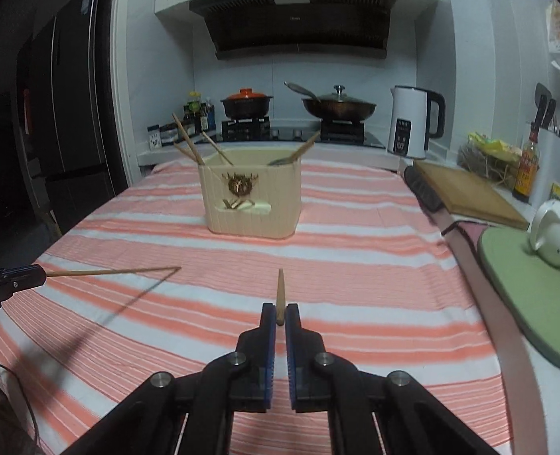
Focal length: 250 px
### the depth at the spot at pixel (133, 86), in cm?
77.9

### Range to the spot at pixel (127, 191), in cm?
67.0

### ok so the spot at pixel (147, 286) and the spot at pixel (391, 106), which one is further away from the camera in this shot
spot at pixel (391, 106)

